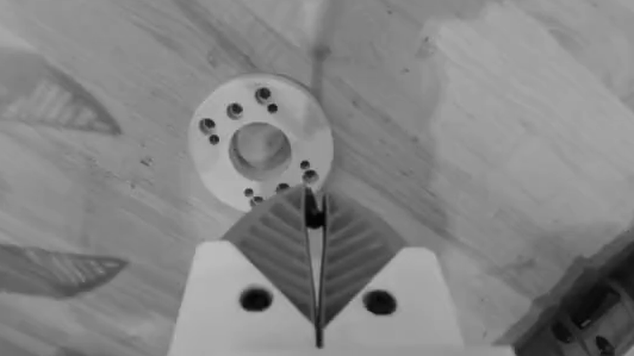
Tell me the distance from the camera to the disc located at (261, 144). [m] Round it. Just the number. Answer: 0.28
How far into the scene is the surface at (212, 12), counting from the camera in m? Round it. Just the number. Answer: 0.25
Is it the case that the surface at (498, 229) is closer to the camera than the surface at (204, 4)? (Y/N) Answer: N
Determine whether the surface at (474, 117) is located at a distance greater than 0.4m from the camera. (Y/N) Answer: N
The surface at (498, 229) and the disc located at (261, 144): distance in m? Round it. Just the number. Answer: 0.18
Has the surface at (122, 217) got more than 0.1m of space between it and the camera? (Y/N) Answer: Y
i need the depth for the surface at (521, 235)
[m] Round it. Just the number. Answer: 0.31
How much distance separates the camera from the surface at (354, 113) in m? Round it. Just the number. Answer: 0.27
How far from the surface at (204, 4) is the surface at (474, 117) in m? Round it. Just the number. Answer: 0.18
